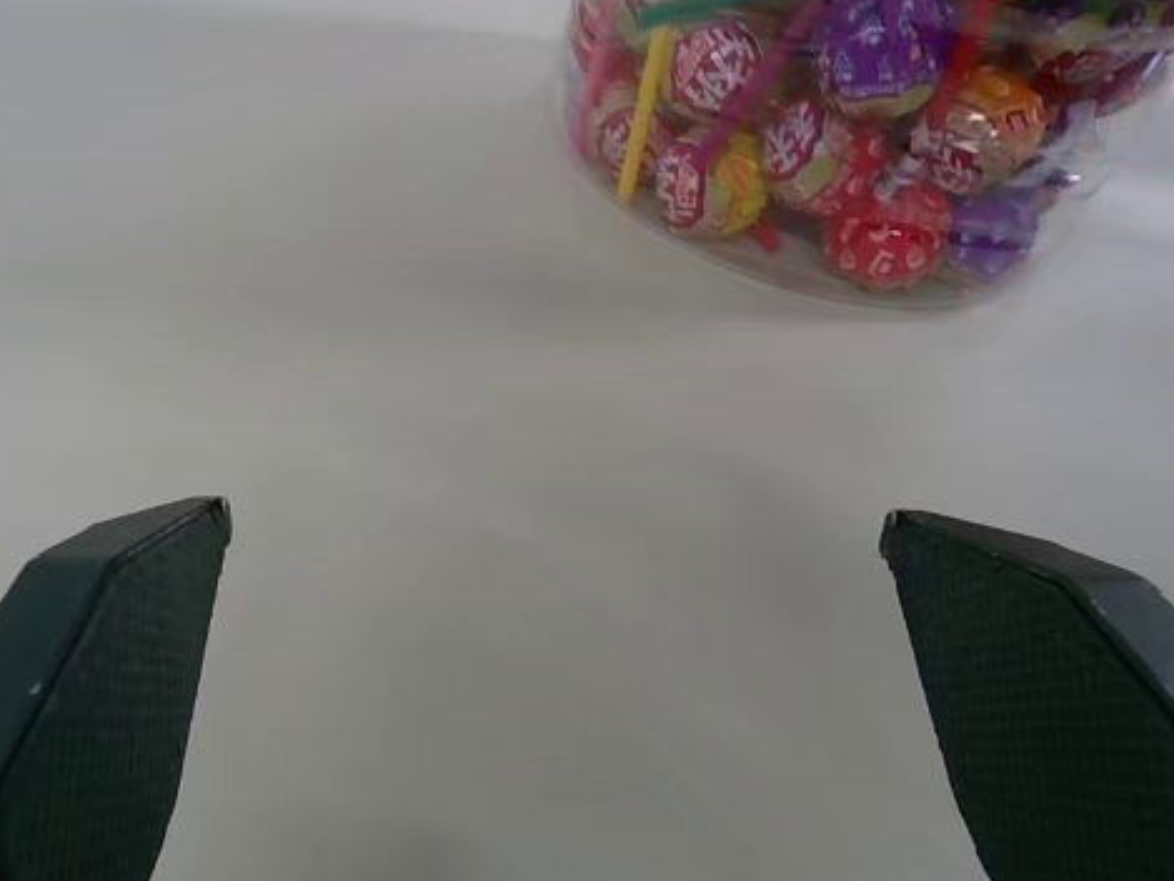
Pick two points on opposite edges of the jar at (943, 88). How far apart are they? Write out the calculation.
True size ≈ 12.5 cm
Edge pixels: (561, 88), (1165, 88)
Size in pixels = 1165 - 561 = 604 px
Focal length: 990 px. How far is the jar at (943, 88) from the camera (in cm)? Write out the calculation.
Depth = focal length * true size / size in pixels = 990 * 12.5 / 604 = 20.5 cm
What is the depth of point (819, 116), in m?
0.20
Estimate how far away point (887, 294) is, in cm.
21.8
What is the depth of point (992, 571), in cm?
8.2
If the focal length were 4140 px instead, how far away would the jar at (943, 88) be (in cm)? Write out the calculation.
Depth = focal length * true size / size in pixels = 4140 * 12.5 / 604 = 85.7 cm
